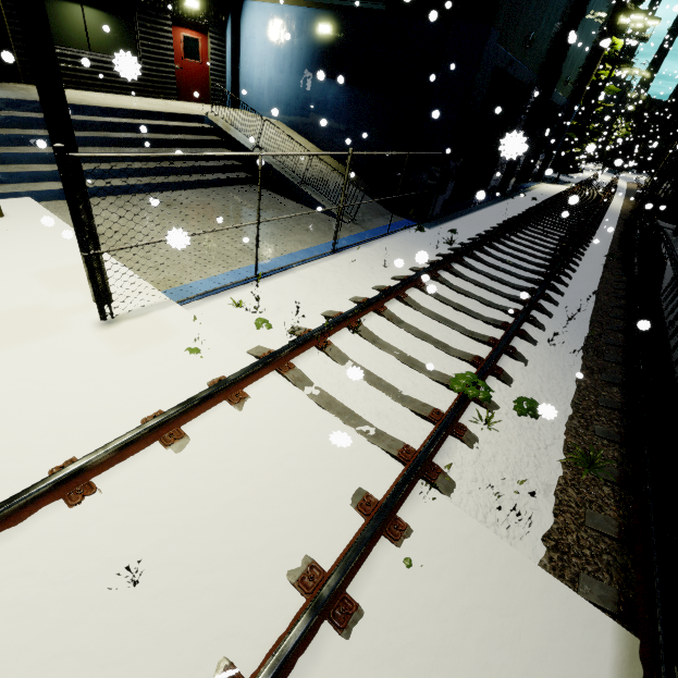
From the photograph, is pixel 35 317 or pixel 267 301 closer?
pixel 35 317

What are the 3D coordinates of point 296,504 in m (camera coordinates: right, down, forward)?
(-0.37, 1.44, 3.06)

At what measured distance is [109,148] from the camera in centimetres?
908

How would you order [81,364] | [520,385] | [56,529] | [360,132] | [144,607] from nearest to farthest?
1. [144,607]
2. [56,529]
3. [81,364]
4. [520,385]
5. [360,132]

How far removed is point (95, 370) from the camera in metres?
3.86

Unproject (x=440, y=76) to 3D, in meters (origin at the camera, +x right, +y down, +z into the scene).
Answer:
(2.86, -7.40, 9.73)

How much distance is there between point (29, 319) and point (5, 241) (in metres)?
2.49

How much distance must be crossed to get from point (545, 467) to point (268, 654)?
342 cm

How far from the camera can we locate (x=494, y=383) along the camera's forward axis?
4.99 metres

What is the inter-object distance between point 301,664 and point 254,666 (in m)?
0.30

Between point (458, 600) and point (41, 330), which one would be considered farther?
point (41, 330)

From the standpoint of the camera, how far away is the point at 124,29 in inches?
441

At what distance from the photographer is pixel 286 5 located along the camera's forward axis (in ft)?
39.7

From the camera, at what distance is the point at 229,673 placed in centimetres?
195

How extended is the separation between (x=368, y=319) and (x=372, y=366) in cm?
116

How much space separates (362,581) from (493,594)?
1059mm

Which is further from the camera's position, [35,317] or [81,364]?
[35,317]

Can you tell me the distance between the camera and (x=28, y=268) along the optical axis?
5198 millimetres

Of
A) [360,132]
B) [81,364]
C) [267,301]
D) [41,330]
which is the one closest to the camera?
[81,364]

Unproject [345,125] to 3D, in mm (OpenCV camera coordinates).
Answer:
(245, -7703, 12506)

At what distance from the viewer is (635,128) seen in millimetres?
68967

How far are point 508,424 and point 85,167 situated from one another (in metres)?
10.4

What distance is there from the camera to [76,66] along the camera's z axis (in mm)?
10667
